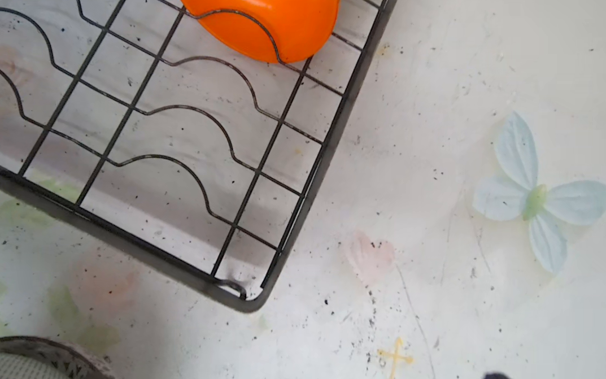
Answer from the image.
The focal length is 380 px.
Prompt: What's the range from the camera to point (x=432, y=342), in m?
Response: Looks like 0.272 m.

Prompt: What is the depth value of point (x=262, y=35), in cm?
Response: It's about 25.4 cm away.

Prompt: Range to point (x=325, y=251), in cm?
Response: It's roughly 26.8 cm from the lens.

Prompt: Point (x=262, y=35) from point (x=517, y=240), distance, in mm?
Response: Roughly 235 mm.

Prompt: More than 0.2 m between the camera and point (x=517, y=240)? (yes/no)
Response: yes

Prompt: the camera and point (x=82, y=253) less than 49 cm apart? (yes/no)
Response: yes

